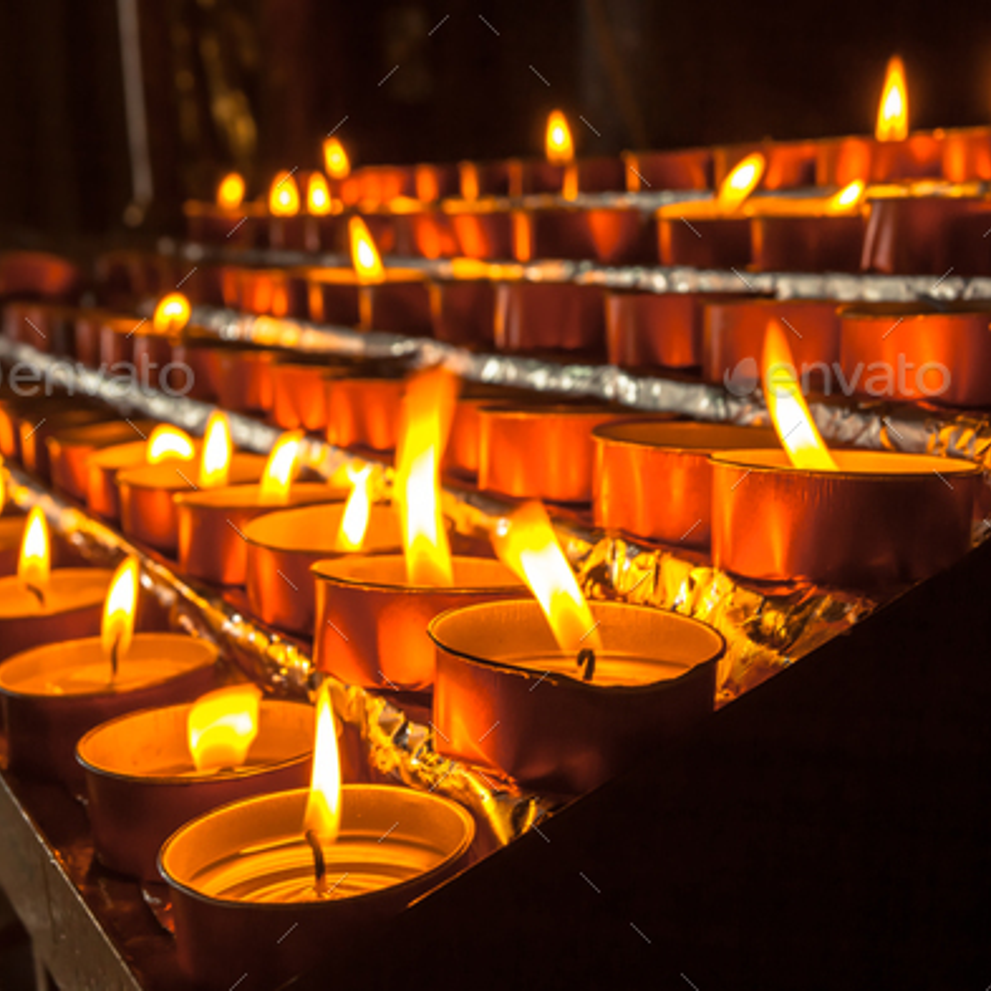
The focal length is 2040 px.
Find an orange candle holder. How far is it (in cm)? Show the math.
Location: (553, 697)
Edges: (434, 697), (717, 679)
Size in the image = √((717 − 434)² + (697 − 679)²) = 284 px
Physical size ≈ 5.7 cm
Depth = focal length × physical size / size in the image = 2040 × 5.7 / 284 = 40.9 cm
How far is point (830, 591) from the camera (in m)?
0.44
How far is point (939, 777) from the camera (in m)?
0.41
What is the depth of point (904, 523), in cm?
42.9
